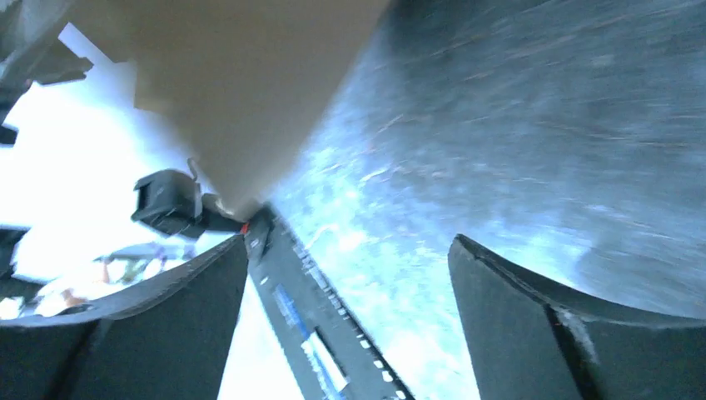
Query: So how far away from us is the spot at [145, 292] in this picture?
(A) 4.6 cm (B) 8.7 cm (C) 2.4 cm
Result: B
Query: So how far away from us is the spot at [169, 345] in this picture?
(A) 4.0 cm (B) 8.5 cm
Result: B
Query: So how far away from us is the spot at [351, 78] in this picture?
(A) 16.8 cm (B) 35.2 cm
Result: B
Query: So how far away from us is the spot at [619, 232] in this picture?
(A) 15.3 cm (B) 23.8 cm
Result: A
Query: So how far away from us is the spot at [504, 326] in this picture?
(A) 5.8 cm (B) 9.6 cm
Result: B
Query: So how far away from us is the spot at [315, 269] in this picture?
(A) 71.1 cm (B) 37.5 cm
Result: B
